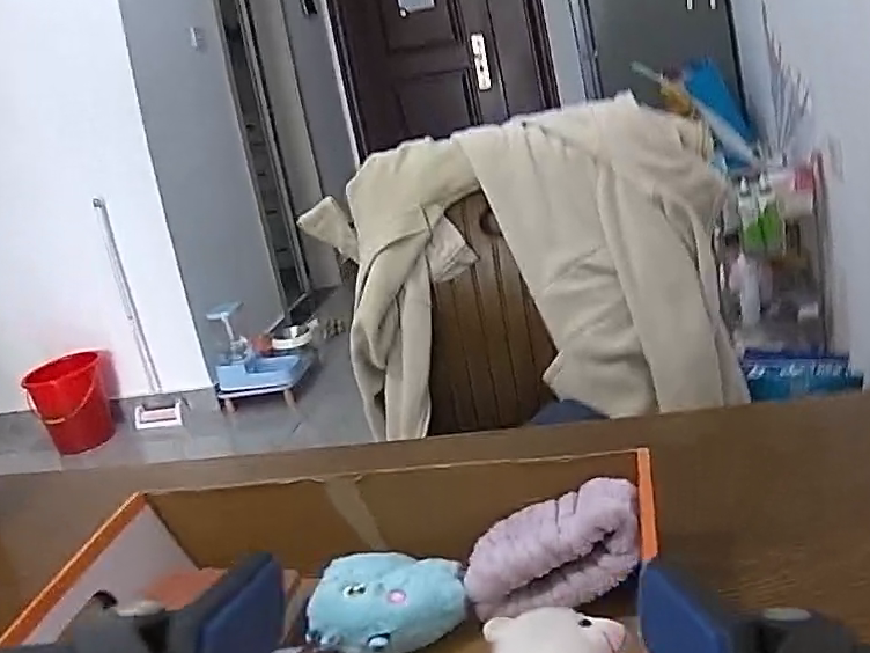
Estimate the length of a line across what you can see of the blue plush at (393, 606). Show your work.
True size ≈ 8.5 cm
Edge pixels: (307, 606), (465, 606)
Apparent size = 465 − 307 = 158 px
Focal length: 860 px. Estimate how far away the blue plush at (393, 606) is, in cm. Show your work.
Depth = focal length × true size ÷ apparent size = 860 × 8.5 ÷ 158 = 46.3 cm
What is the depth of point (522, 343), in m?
1.19
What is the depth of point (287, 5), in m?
4.06
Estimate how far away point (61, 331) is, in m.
3.02
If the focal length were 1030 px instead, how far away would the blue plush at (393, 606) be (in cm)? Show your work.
Depth = focal length × true size ÷ apparent size = 1030 × 8.5 ÷ 158 = 55.4 cm
